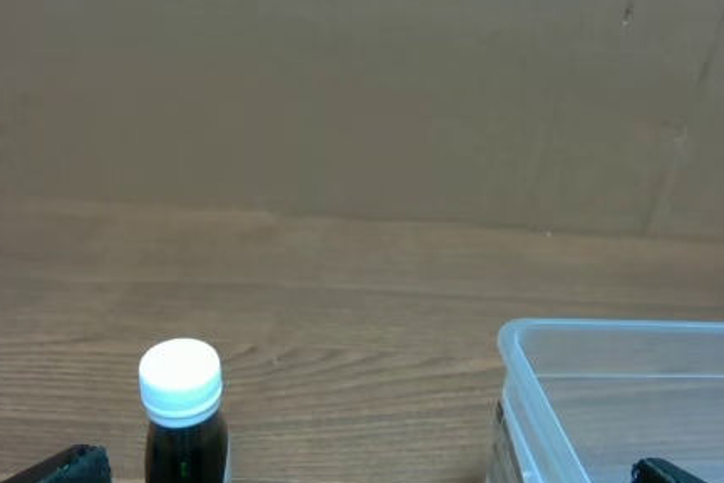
**How wide is the white cap seen at (181, 383) from the gripper's point of view in cm? No need to be exact. Answer in a sentence.**
It's about 3 cm across.

**How much distance separates the camera from the white cap seen at (181, 383) in cm? No need to be exact. Answer in a sentence.**
The white cap seen at (181, 383) sits about 20 cm away.

